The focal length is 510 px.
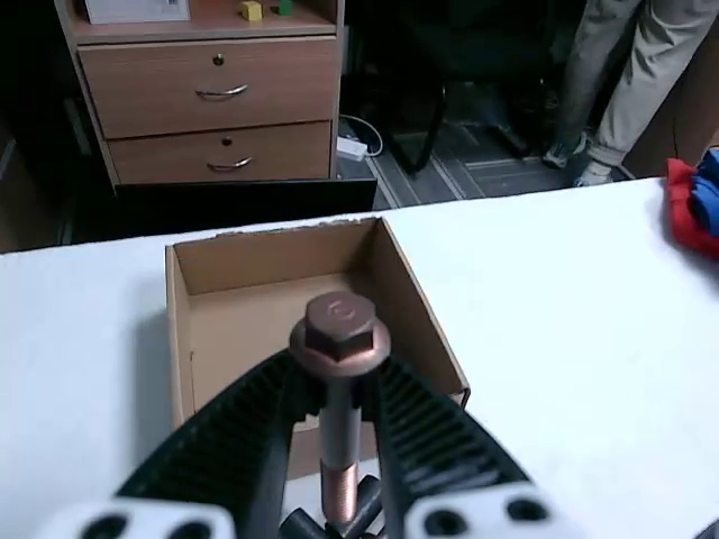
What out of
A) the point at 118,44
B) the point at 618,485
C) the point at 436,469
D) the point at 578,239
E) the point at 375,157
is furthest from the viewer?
the point at 375,157

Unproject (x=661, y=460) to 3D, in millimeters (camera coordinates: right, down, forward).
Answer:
(188, 119, 317)

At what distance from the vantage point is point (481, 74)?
5.079 ft

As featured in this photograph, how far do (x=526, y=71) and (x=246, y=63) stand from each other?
97.0 cm

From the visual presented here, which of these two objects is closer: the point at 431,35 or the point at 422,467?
the point at 422,467

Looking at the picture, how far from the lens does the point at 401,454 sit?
92 mm

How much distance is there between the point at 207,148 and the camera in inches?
45.92

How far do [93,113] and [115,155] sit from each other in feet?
0.36

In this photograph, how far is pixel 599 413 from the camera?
0.34 metres

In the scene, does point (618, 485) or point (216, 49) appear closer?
point (618, 485)

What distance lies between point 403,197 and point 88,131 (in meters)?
1.02

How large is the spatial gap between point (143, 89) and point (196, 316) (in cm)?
81.9

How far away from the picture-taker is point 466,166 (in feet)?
6.29

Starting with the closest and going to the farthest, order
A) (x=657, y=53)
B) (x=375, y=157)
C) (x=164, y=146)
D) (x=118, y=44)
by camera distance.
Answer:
(x=118, y=44), (x=164, y=146), (x=657, y=53), (x=375, y=157)

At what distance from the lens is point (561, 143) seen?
1.89m

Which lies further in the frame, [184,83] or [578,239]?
[184,83]

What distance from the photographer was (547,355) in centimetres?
37.3

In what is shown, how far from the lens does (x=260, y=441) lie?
9.4cm

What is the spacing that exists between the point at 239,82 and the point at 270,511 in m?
1.10

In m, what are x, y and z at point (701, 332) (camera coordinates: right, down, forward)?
(0.265, 0.049, 0.394)

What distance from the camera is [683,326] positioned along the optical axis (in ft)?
1.31

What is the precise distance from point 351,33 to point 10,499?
72.66 inches

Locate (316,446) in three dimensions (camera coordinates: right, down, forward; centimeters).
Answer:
(-2.3, 9.6, 27.5)
